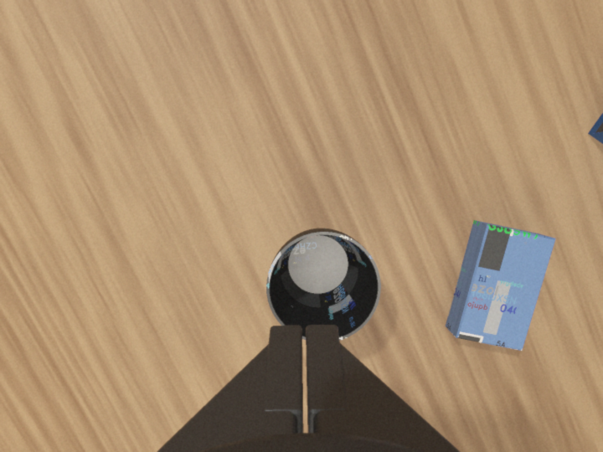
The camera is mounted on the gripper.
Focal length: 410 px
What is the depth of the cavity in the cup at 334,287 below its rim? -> about 4.0 centimetres
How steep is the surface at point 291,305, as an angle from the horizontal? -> about 79°
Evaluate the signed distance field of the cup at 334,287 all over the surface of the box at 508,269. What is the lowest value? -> about 5.1 centimetres
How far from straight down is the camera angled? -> about 9°
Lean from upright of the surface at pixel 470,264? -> about 0°
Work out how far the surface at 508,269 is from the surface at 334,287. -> about 8.3 centimetres
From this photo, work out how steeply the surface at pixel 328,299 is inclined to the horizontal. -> about 72°
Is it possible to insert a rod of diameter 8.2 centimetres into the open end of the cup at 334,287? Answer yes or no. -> no
